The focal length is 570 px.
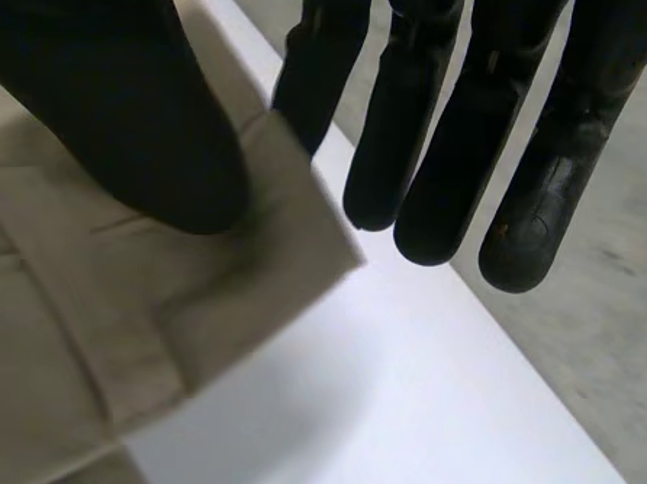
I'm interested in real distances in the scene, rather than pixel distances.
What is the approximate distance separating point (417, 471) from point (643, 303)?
12.03 inches

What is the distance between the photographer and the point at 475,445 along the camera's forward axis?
0.294 metres

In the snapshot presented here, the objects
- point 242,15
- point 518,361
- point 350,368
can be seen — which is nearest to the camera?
point 350,368

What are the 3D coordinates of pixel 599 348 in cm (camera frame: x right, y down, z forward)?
(23.0, 8.9, 46.3)

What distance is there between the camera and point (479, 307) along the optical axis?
0.485m

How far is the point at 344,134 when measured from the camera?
532 millimetres

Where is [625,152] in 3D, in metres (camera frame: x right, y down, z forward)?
(0.235, -0.069, 0.440)

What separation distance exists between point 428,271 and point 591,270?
0.138 meters

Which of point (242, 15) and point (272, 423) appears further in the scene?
point (242, 15)

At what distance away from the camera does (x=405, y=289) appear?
377 millimetres

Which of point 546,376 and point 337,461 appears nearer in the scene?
point 337,461

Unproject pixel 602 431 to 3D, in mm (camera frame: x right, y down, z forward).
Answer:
(238, 161, 469)

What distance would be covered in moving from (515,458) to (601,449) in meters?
0.200

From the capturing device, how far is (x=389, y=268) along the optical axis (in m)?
0.382

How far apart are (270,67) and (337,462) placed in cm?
37.8

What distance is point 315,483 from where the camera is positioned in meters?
0.187

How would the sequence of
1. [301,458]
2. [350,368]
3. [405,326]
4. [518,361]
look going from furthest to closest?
1. [518,361]
2. [405,326]
3. [350,368]
4. [301,458]

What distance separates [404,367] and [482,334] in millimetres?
162

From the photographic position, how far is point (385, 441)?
23.5cm

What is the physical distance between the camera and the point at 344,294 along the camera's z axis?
0.986ft

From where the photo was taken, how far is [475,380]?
35.9 centimetres

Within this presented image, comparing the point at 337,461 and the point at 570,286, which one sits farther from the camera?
the point at 570,286

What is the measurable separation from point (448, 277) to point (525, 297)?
71 mm
